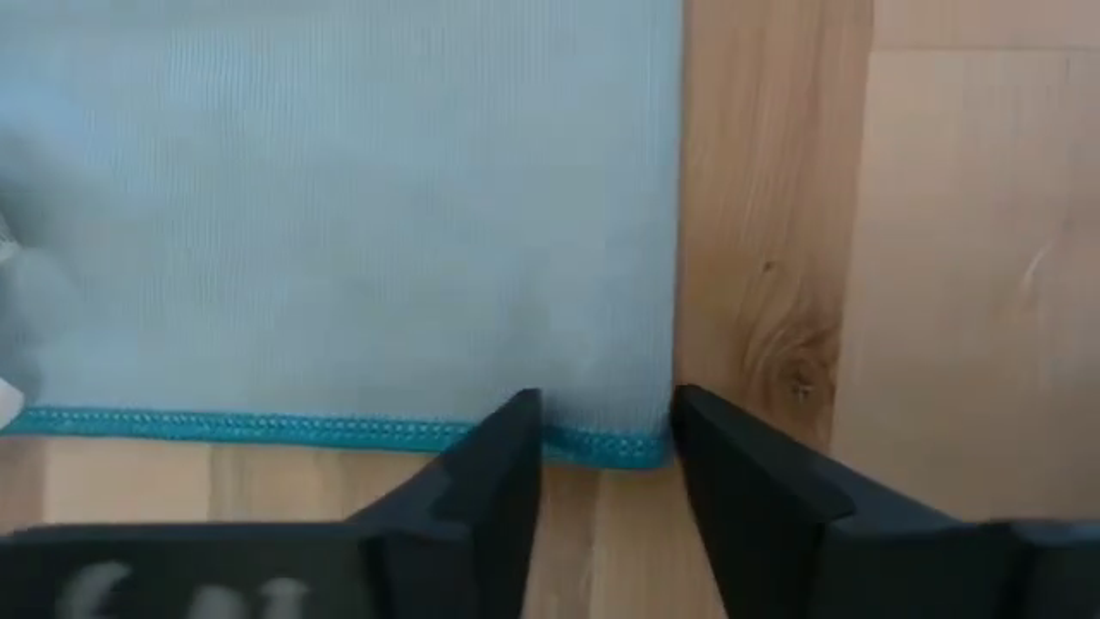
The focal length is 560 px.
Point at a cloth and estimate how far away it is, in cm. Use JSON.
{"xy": [337, 189], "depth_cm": 10.9}
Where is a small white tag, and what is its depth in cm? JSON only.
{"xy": [9, 394], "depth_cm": 11.7}
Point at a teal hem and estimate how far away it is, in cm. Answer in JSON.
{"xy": [602, 449], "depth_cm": 10.2}
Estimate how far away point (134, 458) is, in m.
0.125
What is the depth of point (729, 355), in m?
0.104
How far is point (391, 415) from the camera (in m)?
0.110
